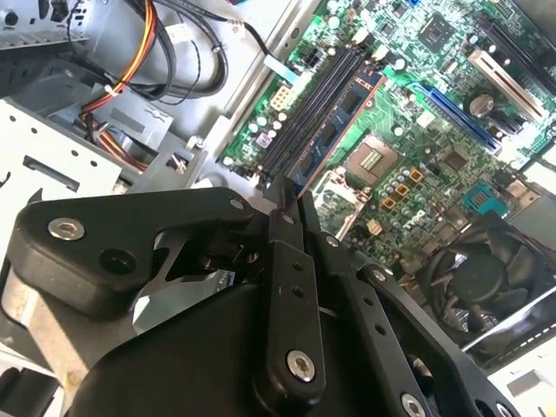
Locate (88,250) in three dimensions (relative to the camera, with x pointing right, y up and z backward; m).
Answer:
(-0.037, -0.008, -0.067)

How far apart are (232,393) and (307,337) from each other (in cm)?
1.8

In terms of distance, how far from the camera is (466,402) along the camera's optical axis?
0.248ft

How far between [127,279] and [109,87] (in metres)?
0.233

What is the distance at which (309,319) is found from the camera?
0.245 ft

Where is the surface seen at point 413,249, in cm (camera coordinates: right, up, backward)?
(15.2, -4.7, -38.1)

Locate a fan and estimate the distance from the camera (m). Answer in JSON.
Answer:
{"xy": [486, 278], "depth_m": 0.270}

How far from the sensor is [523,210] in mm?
308

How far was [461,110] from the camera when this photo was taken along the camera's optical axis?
0.997 feet

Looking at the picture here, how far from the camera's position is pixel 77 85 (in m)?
0.265

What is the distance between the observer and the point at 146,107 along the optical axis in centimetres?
26.3

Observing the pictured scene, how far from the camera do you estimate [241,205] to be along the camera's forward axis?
11.4cm

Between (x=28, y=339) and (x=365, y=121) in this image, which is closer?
(x=28, y=339)

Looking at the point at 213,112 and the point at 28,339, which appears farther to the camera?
the point at 213,112

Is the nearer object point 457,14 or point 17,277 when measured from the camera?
point 17,277

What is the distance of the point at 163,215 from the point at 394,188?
0.296 metres

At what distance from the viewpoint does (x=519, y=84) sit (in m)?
0.287

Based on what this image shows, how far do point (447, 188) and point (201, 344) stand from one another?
13.33 inches

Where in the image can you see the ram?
[340,126]
